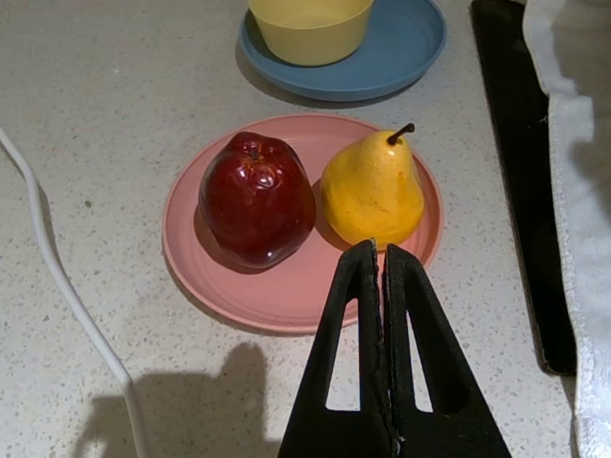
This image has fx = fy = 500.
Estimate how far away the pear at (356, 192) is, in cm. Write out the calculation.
Actual size ≈ 6.8 cm
Edge pixels: (320, 198), (420, 183)
Apparent size = √((420 − 320)² + (198 − 183)²) = 101 px
Depth = focal length × actual size / apparent size = 500 × 6.8 / 101 = 33.7 cm
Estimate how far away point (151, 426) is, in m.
0.309
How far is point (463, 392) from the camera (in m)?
0.094
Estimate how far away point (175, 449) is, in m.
0.301
